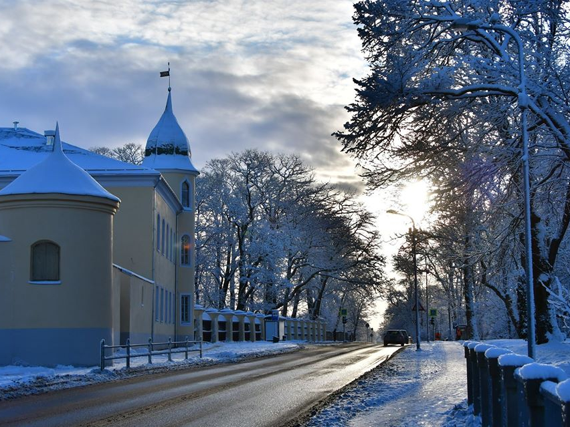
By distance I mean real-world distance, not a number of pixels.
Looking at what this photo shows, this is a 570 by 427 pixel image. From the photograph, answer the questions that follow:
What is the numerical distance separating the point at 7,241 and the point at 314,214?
129 feet

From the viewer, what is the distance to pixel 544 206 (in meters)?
24.8

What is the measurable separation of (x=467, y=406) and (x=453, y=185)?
1027cm

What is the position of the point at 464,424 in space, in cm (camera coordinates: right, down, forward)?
(257, 302, 1114)

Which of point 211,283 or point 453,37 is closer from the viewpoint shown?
point 453,37

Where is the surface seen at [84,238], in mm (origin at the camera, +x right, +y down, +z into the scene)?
(-6795, 840, 26593)

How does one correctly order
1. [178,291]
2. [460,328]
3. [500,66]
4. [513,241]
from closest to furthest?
[500,66] → [513,241] → [178,291] → [460,328]

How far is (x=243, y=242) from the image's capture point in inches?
2556

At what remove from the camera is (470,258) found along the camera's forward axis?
1255 inches

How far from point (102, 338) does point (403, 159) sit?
11843 mm

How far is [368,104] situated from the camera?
64.3ft

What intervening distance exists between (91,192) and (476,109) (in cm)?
1323

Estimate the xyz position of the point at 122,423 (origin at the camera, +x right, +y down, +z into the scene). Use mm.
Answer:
(-2362, 3056, 11363)

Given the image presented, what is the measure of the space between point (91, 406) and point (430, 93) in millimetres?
11633

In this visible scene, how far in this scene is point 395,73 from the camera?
1919 centimetres

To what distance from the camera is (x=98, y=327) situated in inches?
1036

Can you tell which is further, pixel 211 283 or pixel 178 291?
pixel 211 283

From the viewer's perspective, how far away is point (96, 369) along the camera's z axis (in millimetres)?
23173

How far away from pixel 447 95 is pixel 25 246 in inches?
573

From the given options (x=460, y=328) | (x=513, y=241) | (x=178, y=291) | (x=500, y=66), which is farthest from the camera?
(x=460, y=328)

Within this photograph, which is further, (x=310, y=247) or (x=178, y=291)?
(x=310, y=247)

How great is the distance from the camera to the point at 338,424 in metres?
11.5

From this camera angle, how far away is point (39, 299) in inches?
1012
